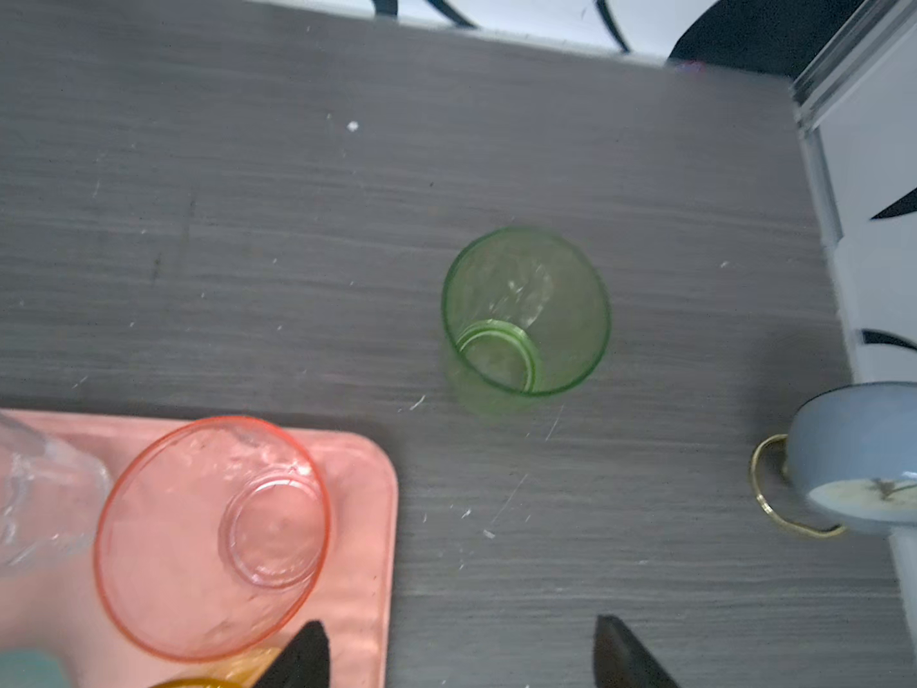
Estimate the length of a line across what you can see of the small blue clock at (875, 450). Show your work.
Actual size ≈ 8.9 cm
Endpoints: (871, 382), (881, 532)
Size in the image = √((881 - 871)² + (532 - 382)²) = 150 px
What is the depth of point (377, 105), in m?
0.344
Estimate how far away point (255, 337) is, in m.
0.281
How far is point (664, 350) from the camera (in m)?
0.315
